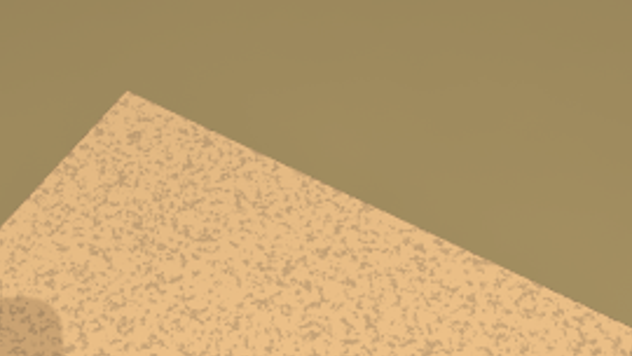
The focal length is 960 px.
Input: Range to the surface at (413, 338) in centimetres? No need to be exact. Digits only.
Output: 18
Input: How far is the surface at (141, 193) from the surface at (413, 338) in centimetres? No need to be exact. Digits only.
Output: 6
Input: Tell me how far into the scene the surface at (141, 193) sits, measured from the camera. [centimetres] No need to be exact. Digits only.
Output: 19
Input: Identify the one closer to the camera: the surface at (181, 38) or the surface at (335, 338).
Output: surface at (335, 338)
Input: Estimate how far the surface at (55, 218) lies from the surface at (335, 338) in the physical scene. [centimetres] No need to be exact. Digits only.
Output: 6
